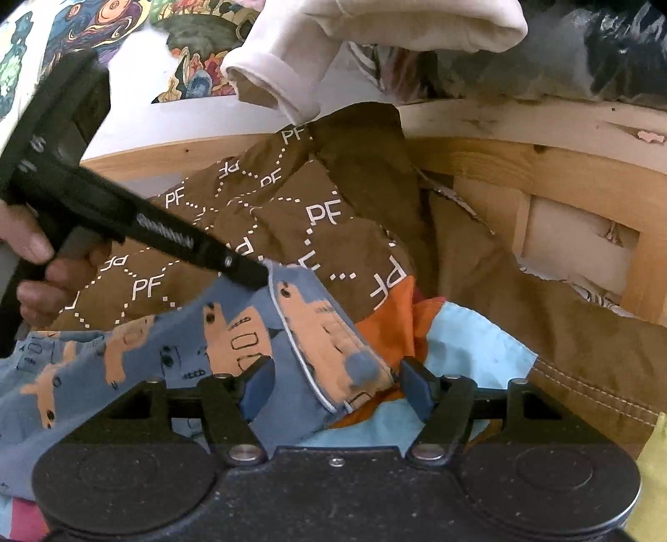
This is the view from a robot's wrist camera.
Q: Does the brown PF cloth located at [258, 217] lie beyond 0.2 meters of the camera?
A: yes
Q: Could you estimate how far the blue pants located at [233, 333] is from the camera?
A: about 18.8 centimeters
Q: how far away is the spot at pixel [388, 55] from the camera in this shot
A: about 38.3 centimeters
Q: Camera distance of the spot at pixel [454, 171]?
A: about 38.1 centimeters
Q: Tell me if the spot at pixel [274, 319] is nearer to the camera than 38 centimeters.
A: yes
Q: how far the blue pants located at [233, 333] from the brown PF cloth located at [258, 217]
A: about 13.1 centimeters
